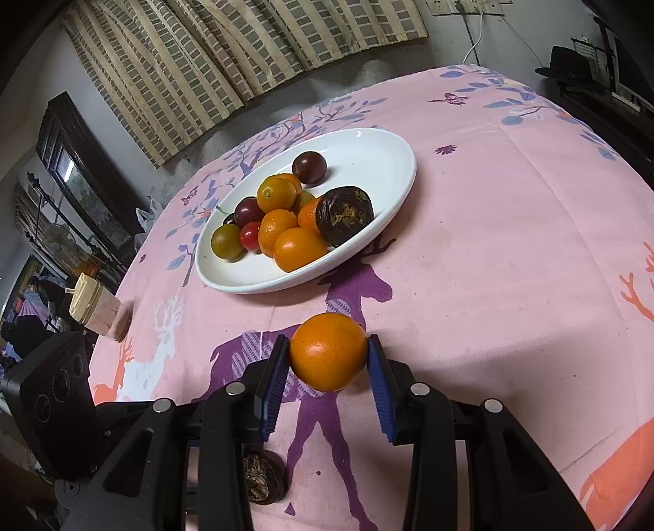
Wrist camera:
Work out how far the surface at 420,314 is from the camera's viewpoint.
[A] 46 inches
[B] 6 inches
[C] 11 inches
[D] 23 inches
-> [B]
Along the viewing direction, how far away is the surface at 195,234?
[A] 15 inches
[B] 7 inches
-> [A]
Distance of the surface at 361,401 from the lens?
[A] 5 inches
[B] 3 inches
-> [A]
